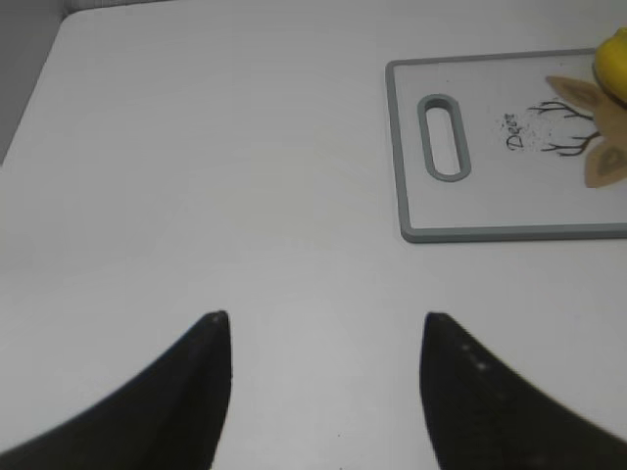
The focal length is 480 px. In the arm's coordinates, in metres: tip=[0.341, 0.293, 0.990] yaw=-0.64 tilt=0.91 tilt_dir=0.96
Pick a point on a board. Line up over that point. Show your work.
Board: at (490, 185)
Where the gripper would land: (334, 454)
Error right in the picture ≈ 0.138 m
Error up in the picture ≈ 0.210 m
Picture right, in the arm's axes = (cos(yaw), sin(yaw)) = (cos(-0.64), sin(-0.64)) = (0.802, -0.597)
Picture up, in the arm's axes = (-sin(yaw), cos(yaw)) = (0.597, 0.802)
Move = error right * picture right + error up * picture up = 0.138 * (0.802, -0.597) + 0.210 * (0.597, 0.802) = (0.236, 0.086) m
New position = tip + move = (0.341, 0.293) + (0.236, 0.086) = (0.577, 0.379) m
Distance to move = sqrt(0.236^2 + 0.086^2) = 0.251 m
Already lined up (within 0.02 m)? 0.251 >= 0.02, so no
